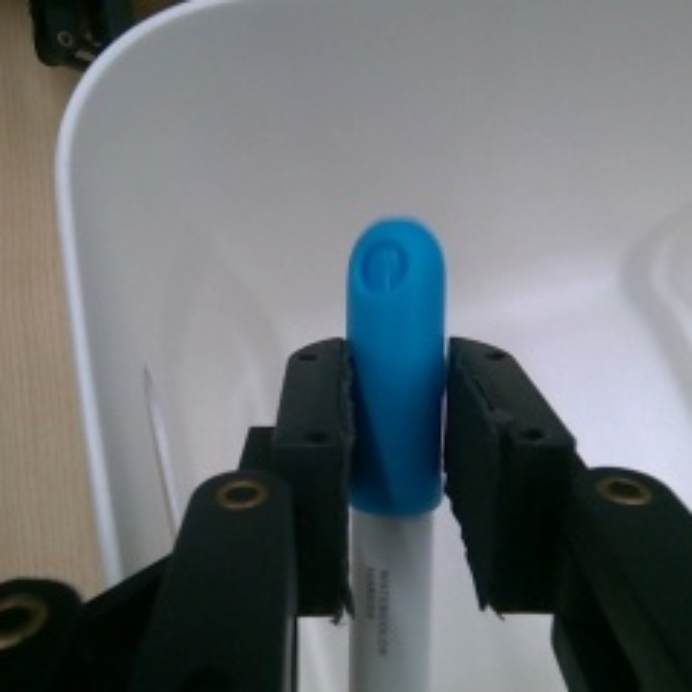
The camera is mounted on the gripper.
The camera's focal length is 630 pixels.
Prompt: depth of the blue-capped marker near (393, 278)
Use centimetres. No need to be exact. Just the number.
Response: 10

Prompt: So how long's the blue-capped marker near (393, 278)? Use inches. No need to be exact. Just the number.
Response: 2

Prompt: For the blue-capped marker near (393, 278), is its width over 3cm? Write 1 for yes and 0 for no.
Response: 0

